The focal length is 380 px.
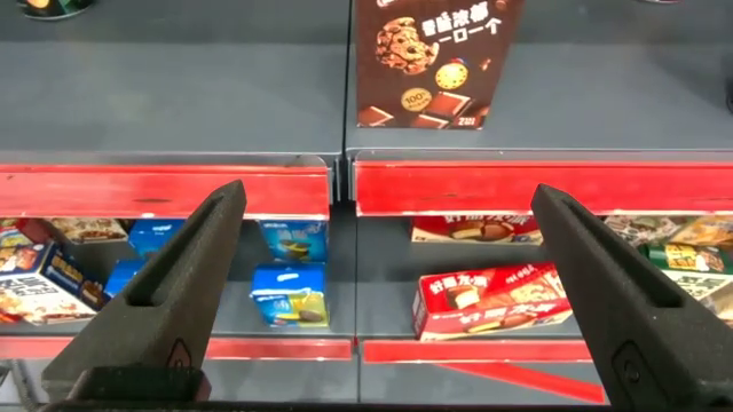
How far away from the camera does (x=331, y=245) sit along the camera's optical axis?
68.1 cm

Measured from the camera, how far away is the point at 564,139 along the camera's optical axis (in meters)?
0.260

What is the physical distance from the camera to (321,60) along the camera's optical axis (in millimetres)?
315

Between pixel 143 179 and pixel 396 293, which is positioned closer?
pixel 143 179

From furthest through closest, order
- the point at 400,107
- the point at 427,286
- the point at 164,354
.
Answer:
1. the point at 427,286
2. the point at 400,107
3. the point at 164,354

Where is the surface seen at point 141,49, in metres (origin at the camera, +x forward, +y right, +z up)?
(0.329, -0.198, 0.138)

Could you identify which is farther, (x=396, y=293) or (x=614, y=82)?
(x=396, y=293)

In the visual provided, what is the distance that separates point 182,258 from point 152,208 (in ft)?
0.725

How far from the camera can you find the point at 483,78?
0.765 feet

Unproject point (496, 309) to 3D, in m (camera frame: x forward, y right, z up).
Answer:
(0.513, 0.181, -0.143)

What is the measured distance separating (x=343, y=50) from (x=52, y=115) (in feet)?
0.756

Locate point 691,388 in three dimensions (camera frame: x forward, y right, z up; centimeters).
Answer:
(6.3, 5.6, -3.1)

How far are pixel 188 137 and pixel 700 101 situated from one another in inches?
14.99

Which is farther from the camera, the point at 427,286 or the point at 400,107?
the point at 427,286

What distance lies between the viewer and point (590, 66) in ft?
1.012

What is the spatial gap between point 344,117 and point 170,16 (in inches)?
8.98

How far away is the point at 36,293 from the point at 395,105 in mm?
579

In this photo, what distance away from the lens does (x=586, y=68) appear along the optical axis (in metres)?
0.308

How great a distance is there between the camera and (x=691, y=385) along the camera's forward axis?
0.208 ft

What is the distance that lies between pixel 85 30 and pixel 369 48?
0.995 ft

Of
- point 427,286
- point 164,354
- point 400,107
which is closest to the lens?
point 164,354

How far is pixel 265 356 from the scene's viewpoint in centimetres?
60.1

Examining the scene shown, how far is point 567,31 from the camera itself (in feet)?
1.121
